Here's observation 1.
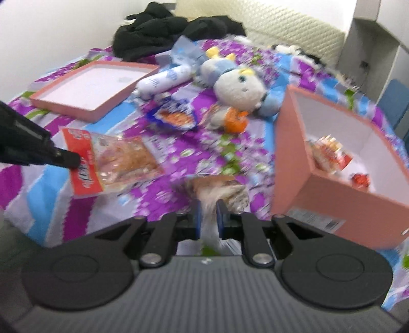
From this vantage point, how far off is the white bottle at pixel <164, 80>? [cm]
48.4

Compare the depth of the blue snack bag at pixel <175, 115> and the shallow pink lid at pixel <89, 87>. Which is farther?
shallow pink lid

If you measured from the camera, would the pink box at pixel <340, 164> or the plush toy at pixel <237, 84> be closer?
pink box

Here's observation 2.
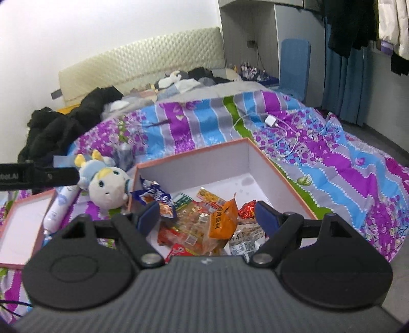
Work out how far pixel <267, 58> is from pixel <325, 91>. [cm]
88.6

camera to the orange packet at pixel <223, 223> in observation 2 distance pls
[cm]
29.8

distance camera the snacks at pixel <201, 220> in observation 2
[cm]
39.1

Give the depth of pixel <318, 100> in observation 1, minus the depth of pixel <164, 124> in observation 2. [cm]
-33.2

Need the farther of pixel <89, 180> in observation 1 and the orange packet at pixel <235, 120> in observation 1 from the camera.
orange packet at pixel <235, 120> in observation 1

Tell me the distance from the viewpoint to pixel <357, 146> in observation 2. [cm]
53.0

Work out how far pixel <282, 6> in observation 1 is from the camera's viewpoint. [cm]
133.0

